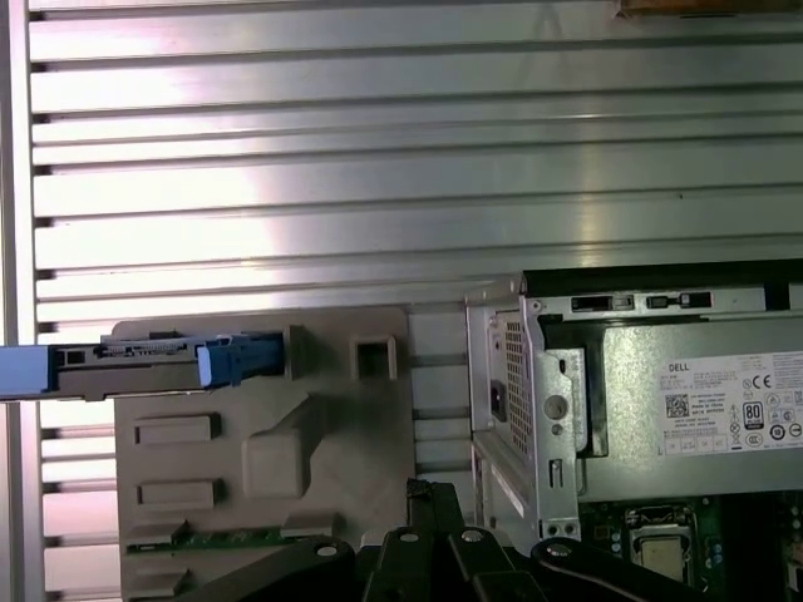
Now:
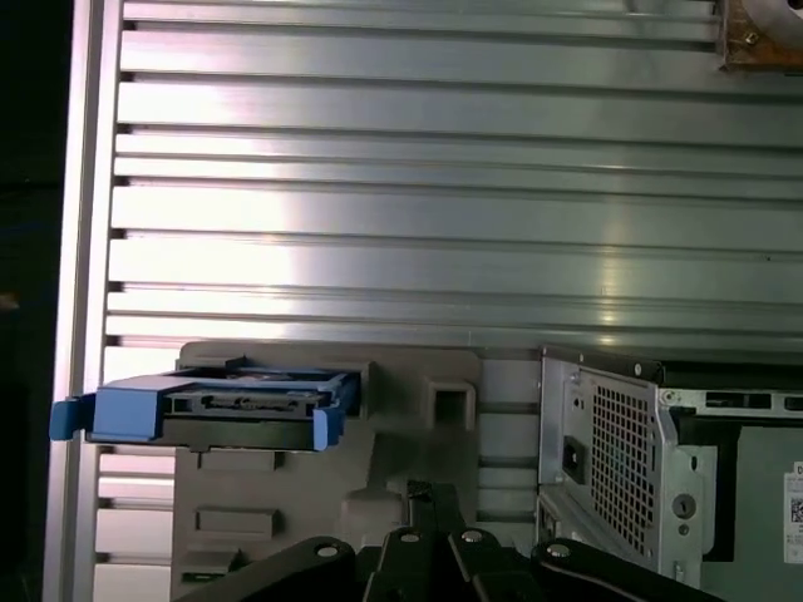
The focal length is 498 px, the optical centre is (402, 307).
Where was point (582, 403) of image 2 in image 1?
[500, 344]
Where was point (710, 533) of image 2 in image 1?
[583, 431]
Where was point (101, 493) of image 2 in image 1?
[45, 478]
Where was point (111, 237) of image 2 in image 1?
[35, 226]
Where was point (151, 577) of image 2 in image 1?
[101, 556]
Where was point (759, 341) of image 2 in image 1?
hidden
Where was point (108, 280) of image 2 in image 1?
[36, 268]
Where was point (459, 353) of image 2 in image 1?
[386, 310]
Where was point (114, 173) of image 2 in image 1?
[34, 163]
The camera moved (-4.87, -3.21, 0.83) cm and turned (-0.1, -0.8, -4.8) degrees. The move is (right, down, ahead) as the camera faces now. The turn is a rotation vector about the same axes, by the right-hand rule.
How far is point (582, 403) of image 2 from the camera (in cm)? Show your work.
In image 1: (500, 344)
Lens distortion: small
Without the rotation = (500, 344) rotated by (0.1, 0.8, 4.8) degrees = (504, 352)
Parallax in x = 504 − 582 = -78 px
Pixels from centre = 504 − 402 = 102 px
Depth = (focal length × move right − pixels from centre × move ahead) ÷ parallax = (498 × (-4.87) − 102 × 0.83) ÷ (-78) = (-2425.26 − 84.66) ÷ (-78) = -2509.92 ÷ (-78) = 32.2 cm
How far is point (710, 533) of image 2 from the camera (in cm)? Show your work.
In image 1: (583, 431)
Lens distortion: small
Without the rotation = (583, 431) rotated by (0.1, 0.8, 4.8) degrees = (580, 446)
Parallax in x = 580 − 710 = -130 px
Pixels from centre = 580 − 402 = 178 px
Depth = (focal length × move right − pixels from centre × move ahead) ÷ parallax = (498 × (-4.87) − 178 × 0.83) ÷ (-130) = (-2425.26 − 147.74) ÷ (-130) = -2573 ÷ (-130) = 19.8 cm
